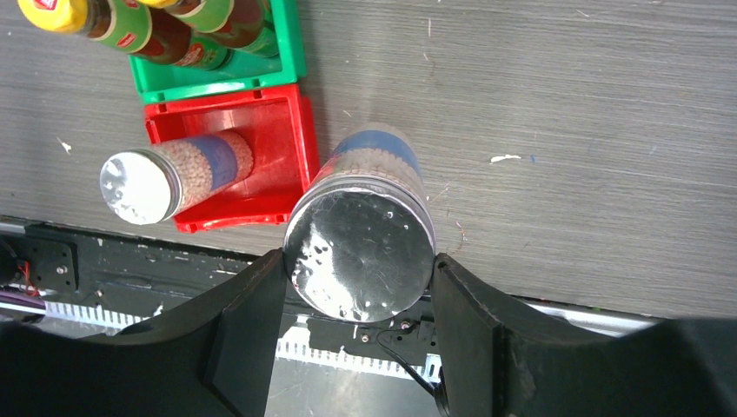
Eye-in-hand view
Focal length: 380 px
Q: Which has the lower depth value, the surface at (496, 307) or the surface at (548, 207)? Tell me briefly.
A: The surface at (496, 307) is closer.
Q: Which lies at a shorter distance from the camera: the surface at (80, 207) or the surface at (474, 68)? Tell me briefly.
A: It looks like the surface at (474, 68) is nearer.
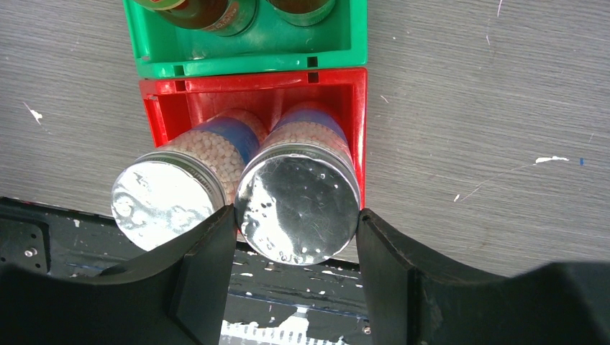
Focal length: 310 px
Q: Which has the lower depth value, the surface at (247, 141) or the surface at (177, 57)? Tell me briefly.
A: The surface at (247, 141) is closer.
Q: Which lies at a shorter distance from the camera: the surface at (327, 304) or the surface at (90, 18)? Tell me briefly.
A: It looks like the surface at (90, 18) is nearer.
